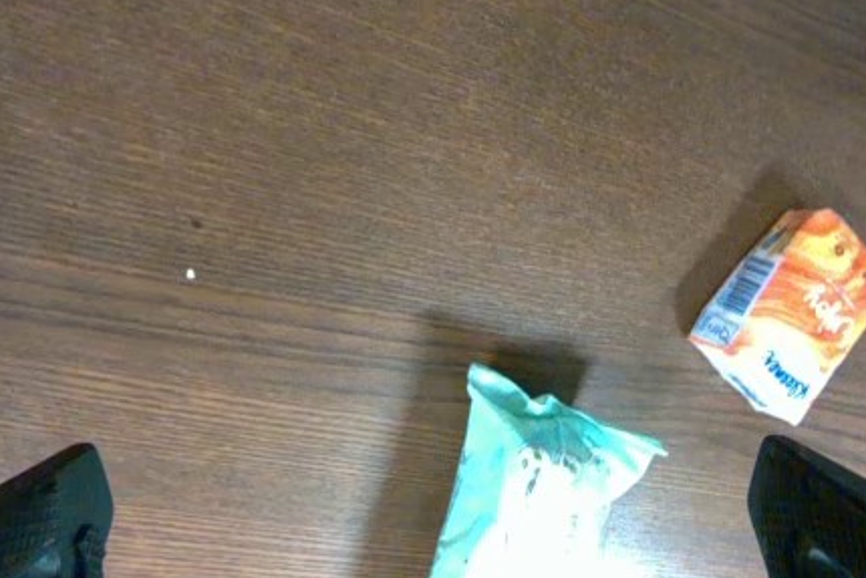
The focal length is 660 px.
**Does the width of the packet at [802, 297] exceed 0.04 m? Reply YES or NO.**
YES

